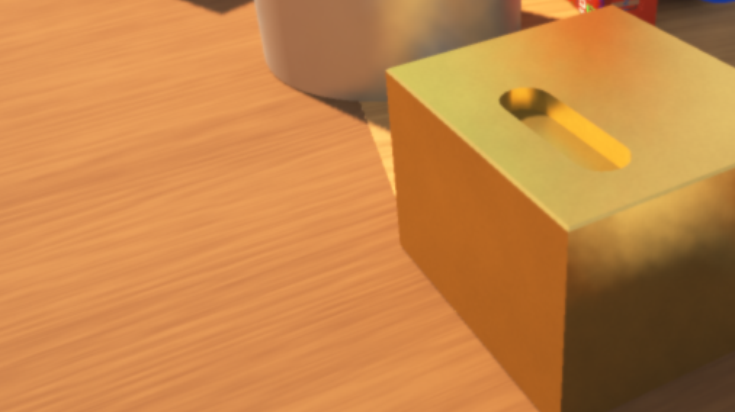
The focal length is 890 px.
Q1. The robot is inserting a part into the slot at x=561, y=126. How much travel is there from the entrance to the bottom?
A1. About 0.5 cm.

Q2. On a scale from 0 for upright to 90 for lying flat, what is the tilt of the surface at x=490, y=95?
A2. About 90 deg.

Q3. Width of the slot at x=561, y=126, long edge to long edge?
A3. About 1.1 cm.

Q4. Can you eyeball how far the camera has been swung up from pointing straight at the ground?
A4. About 55 deg.

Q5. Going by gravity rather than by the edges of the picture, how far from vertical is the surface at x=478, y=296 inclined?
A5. About 0 deg.

